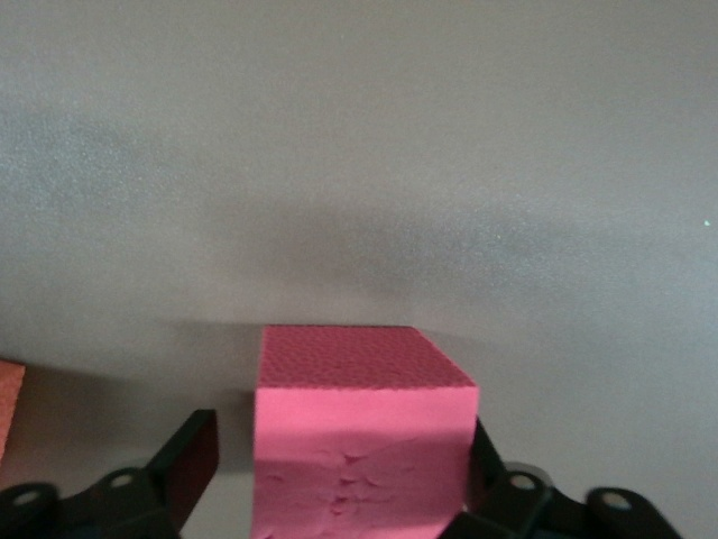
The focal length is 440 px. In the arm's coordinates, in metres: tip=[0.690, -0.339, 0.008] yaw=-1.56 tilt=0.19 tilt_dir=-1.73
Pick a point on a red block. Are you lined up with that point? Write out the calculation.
Red block: pixel (366, 427)
Where the gripper would land: (335, 438)
Offset right in the image ≈ 0.003 m
Offset up in the image ≈ 0.027 m
Image right, in the arm's axes = (cos(yaw), sin(yaw)) = (cos(-1.56), sin(-1.56)) = (0.011, -1.000)
Image up, in the arm's axes = (-sin(yaw), cos(yaw)) = (1.000, 0.011)
Move = offset right × image right + offset up × image up = 0.003 × (0.011, -1.000) + 0.027 × (1.000, 0.011) = (0.027, -0.003) m
Goal = tip + move = (0.690, -0.339) + (0.027, -0.003) = (0.717, -0.342) m
Distance to move = √(0.027² + (-0.003)²) = 0.027 m
Lined up (within 0.02 m)? 0.027 ≥ 0.02, so no
